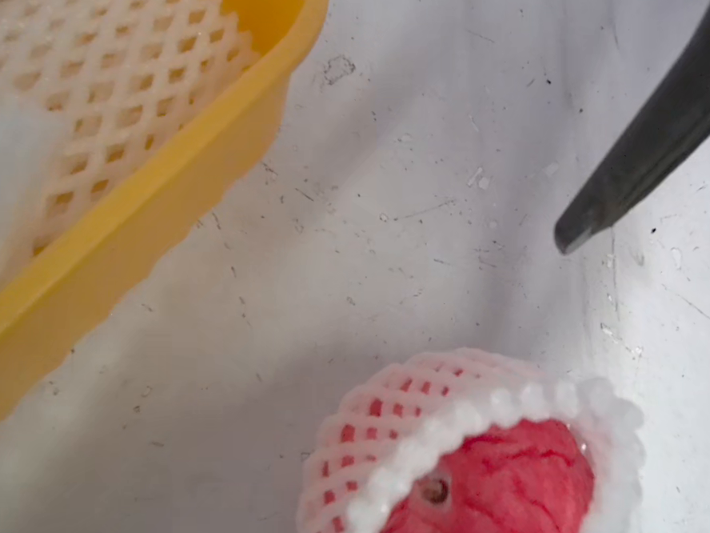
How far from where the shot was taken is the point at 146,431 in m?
0.174

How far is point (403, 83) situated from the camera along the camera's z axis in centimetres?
23.7

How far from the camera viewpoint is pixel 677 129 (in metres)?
0.076

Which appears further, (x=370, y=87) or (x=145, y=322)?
(x=370, y=87)

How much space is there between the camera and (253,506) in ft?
0.555

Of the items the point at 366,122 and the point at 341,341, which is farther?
the point at 366,122

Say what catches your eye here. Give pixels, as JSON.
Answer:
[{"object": "apple", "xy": [485, 532]}]

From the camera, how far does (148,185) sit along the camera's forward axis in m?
0.130

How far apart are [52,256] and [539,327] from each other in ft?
0.511

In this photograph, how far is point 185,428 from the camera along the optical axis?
0.175m

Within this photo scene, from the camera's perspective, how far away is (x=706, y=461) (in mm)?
196

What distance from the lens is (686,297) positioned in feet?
0.734

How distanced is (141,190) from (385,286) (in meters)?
0.093

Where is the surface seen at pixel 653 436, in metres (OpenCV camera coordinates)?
(0.122, 0.065, 0.196)

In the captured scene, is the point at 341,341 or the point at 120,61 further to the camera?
the point at 341,341

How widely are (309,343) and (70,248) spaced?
0.082 meters

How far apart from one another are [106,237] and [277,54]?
0.189 feet

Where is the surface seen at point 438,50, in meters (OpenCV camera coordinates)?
(0.039, -0.089, 0.247)
